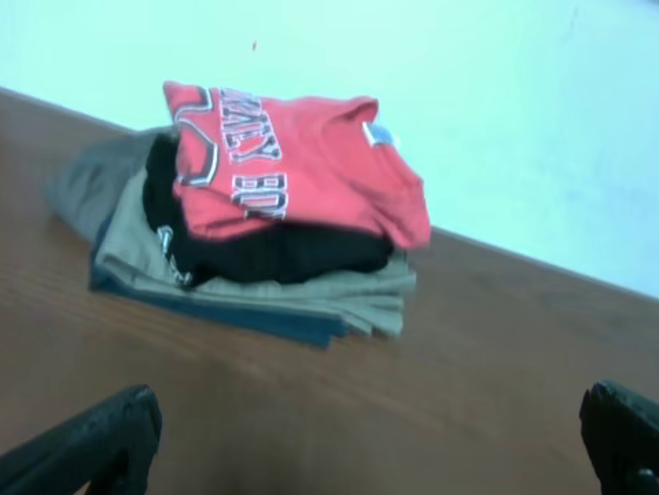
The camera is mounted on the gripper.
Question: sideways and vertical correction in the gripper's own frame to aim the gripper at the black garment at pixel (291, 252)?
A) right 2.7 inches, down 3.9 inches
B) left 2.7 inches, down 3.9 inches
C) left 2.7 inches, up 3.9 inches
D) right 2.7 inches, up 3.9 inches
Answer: B)

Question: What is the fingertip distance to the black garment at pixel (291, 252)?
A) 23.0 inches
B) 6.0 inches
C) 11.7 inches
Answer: C)

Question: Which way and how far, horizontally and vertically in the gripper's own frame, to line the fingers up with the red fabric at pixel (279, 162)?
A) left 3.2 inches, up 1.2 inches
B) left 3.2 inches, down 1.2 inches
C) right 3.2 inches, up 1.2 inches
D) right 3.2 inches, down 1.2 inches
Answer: B)

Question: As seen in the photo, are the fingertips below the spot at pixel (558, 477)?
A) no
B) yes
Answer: A)

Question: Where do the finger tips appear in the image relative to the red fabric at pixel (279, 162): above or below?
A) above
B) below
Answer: B)

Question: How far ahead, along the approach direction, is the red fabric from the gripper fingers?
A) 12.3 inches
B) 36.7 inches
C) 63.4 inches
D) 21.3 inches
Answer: A)

